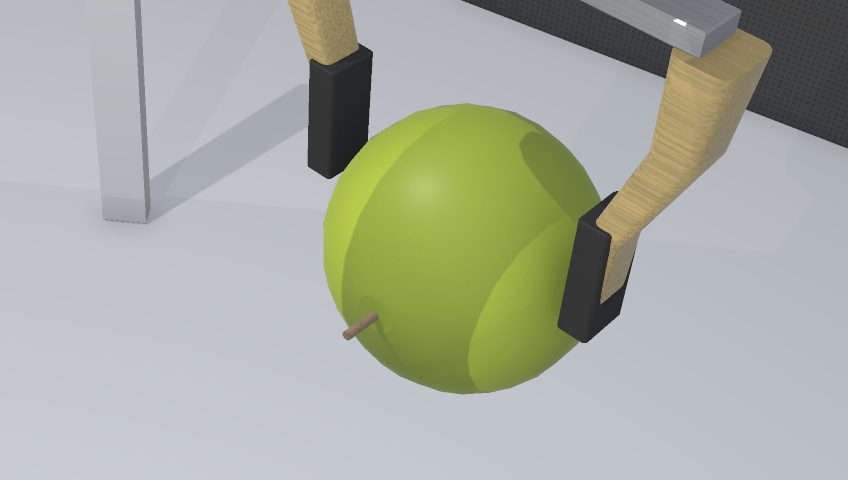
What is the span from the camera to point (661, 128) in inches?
10.27

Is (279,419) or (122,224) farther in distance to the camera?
(122,224)

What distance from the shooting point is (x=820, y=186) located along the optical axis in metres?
2.158

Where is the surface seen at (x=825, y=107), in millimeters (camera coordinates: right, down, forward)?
(683, -225, 2232)

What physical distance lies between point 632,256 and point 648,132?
196.6 cm

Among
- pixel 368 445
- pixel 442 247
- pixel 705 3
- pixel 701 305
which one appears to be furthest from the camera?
pixel 701 305

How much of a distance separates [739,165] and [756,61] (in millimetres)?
1988

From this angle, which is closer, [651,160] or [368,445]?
[651,160]

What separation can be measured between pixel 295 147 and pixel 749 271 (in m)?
0.734

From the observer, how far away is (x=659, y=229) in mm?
2031

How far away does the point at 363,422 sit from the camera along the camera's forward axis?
167.1 centimetres

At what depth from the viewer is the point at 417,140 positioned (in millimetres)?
319

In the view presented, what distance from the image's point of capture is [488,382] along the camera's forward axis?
326 mm

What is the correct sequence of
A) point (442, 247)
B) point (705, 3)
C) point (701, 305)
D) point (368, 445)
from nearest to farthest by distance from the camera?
point (705, 3), point (442, 247), point (368, 445), point (701, 305)

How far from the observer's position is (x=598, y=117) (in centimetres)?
225.1

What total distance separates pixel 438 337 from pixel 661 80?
6.933 ft

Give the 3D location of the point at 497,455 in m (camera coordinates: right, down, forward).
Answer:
(0.092, 0.271, 1.650)

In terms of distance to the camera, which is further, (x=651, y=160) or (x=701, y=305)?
(x=701, y=305)

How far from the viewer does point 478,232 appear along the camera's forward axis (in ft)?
1.002

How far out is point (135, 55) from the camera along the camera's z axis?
1.735 metres

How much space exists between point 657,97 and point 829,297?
1.757 feet

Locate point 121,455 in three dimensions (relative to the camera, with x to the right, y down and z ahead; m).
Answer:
(-0.367, 0.262, 1.593)
